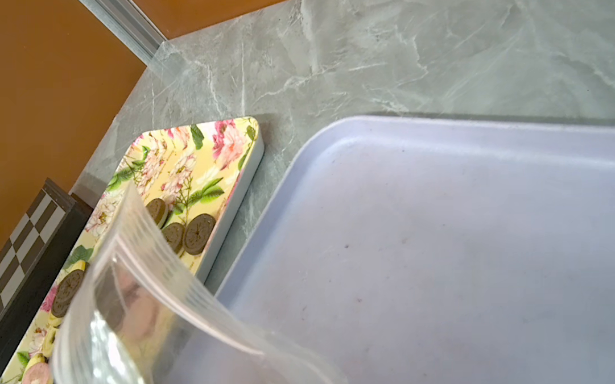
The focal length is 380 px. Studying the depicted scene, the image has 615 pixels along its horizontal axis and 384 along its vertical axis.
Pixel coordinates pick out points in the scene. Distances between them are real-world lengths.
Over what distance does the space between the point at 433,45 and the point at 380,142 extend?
69 mm

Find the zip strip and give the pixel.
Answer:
[139, 243]

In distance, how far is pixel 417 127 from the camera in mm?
206

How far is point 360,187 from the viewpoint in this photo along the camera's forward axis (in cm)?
21.6

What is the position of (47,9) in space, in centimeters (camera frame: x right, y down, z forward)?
(-37.6, -24.2, 53.7)

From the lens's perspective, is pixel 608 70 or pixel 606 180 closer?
pixel 606 180

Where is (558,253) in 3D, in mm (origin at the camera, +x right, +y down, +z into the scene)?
(89, 22, 149)

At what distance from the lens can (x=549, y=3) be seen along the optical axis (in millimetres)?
219

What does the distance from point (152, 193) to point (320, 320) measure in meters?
0.23

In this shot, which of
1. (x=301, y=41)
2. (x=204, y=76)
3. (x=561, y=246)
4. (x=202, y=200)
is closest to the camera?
(x=561, y=246)

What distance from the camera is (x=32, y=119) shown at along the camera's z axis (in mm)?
530

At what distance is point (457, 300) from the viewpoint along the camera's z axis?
0.16 m

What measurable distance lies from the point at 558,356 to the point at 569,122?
0.305 feet

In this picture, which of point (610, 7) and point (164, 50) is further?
point (164, 50)

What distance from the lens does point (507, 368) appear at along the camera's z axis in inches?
5.37

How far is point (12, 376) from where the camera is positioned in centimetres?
31.4

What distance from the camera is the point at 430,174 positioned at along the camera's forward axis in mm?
196

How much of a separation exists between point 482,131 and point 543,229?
1.94 inches
